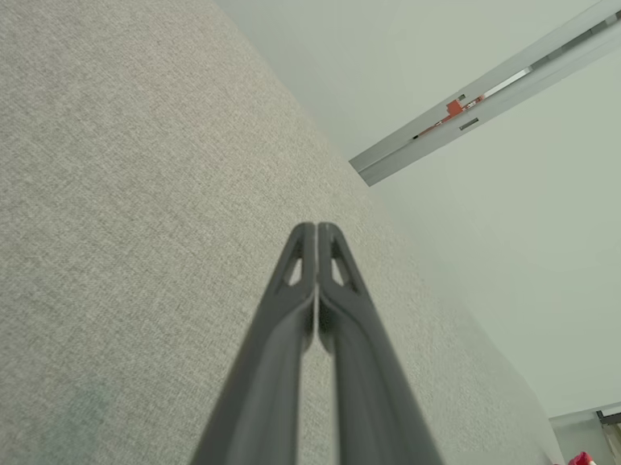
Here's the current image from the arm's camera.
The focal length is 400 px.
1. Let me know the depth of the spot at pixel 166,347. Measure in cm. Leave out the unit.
17.9
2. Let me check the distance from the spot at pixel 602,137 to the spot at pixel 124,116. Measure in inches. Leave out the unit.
31.6
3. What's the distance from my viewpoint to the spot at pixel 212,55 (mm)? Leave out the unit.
318
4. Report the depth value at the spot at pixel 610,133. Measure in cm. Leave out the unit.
69.0
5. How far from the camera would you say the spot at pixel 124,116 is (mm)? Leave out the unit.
214
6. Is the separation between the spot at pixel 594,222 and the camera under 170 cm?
yes
